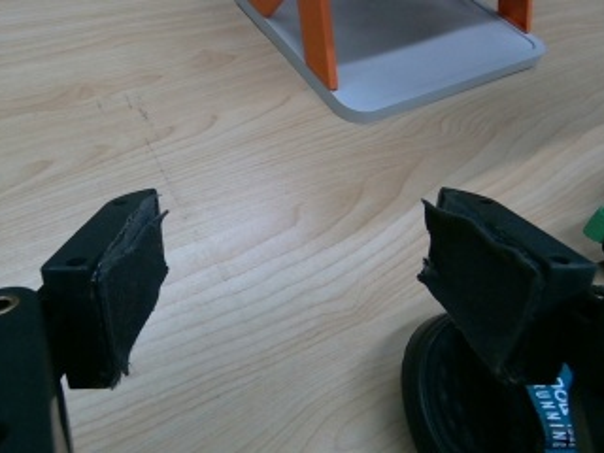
**Now determine: pixel (576, 114) or pixel (138, 170), which is farther from the camera?**
pixel (576, 114)

**Distance between pixel (138, 170) and pixel (599, 57) please
A rough figure will do.**
474 mm

**Quick sanity check: pixel (55, 110) more than 420 mm out from the camera?**
no

**what is distance of pixel (155, 104) to the camera
A rough figure will do.**
296 mm

**What's the z-distance of pixel (599, 57) from the camera? A rough figure will do.**
447 mm

